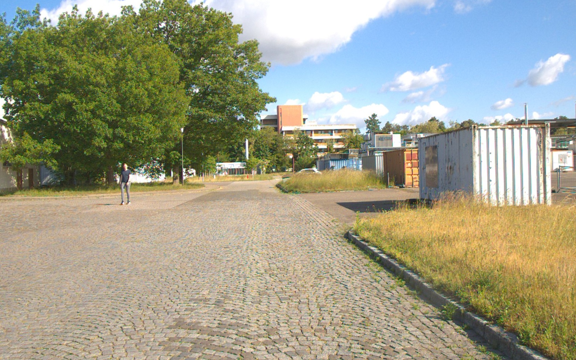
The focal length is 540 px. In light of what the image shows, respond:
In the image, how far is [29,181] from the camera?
44436mm

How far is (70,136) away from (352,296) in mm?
35028

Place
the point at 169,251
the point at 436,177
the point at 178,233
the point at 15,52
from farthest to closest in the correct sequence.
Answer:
the point at 15,52, the point at 436,177, the point at 178,233, the point at 169,251

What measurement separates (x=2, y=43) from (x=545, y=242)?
125 feet

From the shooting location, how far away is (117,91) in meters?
40.3

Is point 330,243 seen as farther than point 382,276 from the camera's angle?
Yes

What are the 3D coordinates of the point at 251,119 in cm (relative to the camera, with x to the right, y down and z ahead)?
(-364, -572, 5329)

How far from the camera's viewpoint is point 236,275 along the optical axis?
25.6ft

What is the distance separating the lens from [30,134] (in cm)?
3677

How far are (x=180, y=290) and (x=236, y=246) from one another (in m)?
4.03

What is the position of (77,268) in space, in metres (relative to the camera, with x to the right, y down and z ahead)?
(-3.47, 1.39, 8.94)

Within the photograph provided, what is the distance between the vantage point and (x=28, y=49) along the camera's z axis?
1387 inches

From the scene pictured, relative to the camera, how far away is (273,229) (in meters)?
14.4

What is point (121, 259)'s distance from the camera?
31.9 ft

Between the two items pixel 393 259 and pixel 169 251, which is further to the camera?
pixel 169 251

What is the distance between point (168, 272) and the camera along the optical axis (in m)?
8.33

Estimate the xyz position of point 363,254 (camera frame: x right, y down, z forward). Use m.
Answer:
(1.42, 1.32, 10.17)

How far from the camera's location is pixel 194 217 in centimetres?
1826

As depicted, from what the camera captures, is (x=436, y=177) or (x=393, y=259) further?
(x=436, y=177)

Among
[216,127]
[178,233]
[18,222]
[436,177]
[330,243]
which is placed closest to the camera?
[330,243]

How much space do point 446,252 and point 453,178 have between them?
1133 centimetres

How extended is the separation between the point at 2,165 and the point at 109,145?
9030 millimetres

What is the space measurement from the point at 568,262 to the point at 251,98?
4586 cm
